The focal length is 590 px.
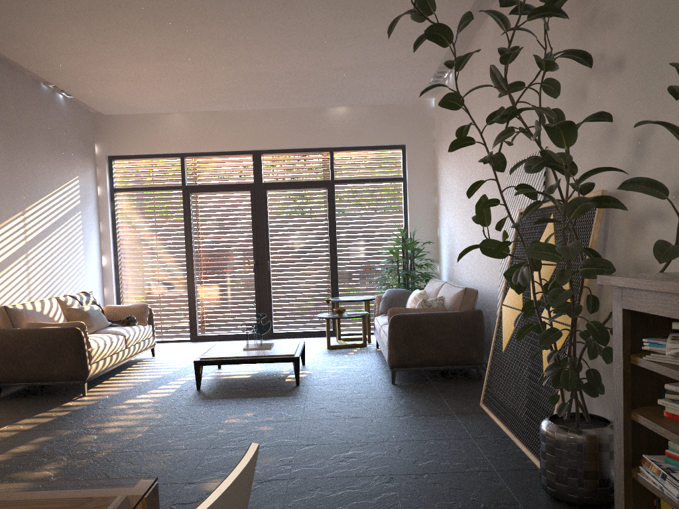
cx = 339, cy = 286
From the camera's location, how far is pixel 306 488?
3.27 metres

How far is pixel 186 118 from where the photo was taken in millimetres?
8843

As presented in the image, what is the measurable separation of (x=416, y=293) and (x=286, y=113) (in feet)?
11.9

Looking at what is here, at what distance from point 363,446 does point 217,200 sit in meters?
6.05

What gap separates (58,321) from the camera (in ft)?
21.1

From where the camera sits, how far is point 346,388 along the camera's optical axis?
5.62 m

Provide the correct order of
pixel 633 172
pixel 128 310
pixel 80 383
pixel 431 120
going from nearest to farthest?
pixel 633 172
pixel 80 383
pixel 128 310
pixel 431 120

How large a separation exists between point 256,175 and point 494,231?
442 centimetres

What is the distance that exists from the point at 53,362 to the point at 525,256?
444 cm

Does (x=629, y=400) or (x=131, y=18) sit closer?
(x=629, y=400)

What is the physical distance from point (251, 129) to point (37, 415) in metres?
5.30

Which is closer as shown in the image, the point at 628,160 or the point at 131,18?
the point at 628,160

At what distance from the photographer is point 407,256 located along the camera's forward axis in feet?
27.2

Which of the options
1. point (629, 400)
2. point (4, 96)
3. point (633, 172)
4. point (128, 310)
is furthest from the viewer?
point (128, 310)

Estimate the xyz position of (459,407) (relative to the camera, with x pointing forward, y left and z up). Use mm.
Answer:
(4818, -982, -989)

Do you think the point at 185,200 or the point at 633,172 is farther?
the point at 185,200

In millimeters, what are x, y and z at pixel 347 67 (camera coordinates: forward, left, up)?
(6756, -88, 2520)

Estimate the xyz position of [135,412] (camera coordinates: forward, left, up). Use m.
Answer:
(5.04, 1.75, -1.08)

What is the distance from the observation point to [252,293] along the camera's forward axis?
9180mm

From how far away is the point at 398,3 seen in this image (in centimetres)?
505

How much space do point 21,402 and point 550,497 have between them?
4818 mm

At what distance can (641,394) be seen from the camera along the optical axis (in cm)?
245

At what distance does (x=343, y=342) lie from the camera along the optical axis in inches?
323
